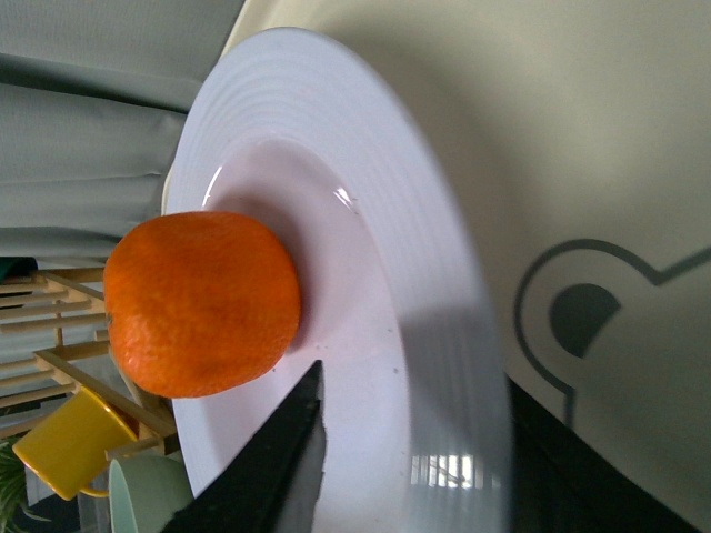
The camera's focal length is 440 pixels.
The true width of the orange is 67 mm.
